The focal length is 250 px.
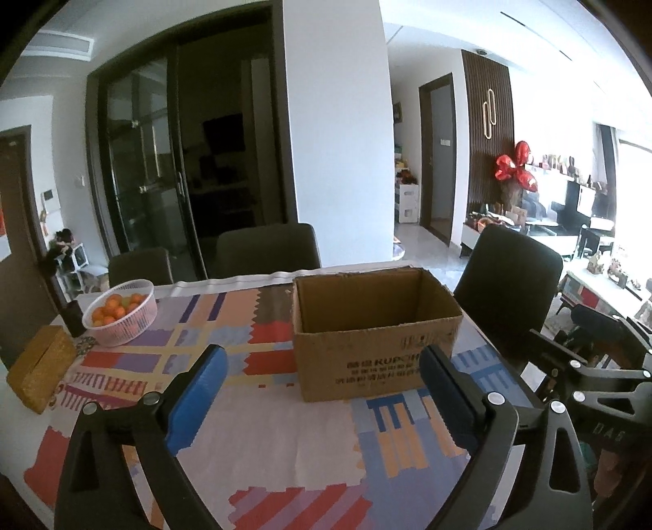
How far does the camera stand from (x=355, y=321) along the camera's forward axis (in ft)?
1.536

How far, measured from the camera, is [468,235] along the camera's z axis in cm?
225.9

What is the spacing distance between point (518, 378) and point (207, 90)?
80.72 inches

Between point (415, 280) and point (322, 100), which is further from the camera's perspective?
point (322, 100)

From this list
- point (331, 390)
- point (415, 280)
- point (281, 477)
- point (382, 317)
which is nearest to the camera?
point (281, 477)

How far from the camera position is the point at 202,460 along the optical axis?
0.866 ft

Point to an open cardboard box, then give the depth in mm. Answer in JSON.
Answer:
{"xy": [366, 347], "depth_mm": 308}

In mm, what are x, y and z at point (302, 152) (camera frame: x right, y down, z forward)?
(-114, -705, 1294)

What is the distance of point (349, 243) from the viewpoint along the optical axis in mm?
1582

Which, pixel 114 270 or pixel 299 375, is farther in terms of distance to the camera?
pixel 114 270

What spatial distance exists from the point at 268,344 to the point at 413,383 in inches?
11.65

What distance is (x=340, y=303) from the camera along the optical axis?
0.448 m

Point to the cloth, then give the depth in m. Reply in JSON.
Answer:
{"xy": [285, 440], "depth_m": 0.308}

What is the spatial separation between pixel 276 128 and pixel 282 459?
151.0cm

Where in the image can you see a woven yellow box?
(41,371)

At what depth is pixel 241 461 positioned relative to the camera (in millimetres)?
271

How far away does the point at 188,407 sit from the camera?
0.240 ft

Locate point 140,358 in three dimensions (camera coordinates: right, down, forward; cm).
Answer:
(-42.3, 18.9, 44.5)

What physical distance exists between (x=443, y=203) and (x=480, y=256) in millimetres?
2771

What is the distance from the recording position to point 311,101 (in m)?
1.154
